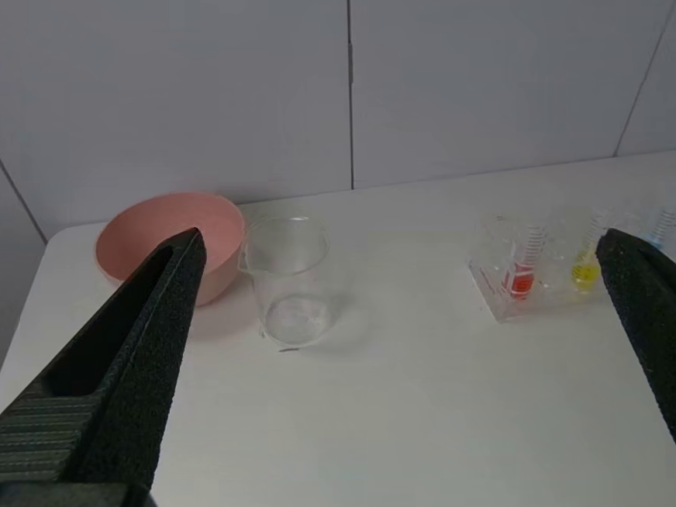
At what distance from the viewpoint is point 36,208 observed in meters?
0.623

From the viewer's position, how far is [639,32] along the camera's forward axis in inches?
23.20

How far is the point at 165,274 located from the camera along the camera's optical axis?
102mm

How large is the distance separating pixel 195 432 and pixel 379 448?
0.519ft

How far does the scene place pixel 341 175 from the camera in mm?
667

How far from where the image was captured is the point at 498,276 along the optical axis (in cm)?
51.1

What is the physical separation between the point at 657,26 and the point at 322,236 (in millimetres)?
491

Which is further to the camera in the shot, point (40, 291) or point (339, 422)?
point (40, 291)

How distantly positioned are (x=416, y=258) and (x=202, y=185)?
28.5cm

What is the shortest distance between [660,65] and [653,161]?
128mm

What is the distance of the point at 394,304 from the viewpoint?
20.66 inches

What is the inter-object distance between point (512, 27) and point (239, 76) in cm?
31.3

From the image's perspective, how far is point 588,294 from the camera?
51.8cm

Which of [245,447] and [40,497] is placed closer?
[40,497]

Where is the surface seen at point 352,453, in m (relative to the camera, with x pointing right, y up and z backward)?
(0.012, -0.166, -0.411)

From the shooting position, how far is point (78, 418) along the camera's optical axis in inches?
2.79

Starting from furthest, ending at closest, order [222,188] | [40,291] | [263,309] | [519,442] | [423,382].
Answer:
[222,188]
[40,291]
[263,309]
[423,382]
[519,442]

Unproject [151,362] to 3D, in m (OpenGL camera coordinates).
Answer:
(-0.033, -0.019, -0.090)

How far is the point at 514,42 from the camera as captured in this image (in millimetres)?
574

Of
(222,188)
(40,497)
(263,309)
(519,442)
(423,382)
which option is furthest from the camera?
(222,188)

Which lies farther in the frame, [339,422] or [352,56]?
[352,56]

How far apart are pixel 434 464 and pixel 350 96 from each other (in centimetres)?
40.9

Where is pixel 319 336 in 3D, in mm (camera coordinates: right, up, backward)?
(-18, -83, -498)
